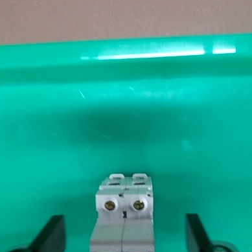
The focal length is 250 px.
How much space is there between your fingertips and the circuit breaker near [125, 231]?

0.021 m

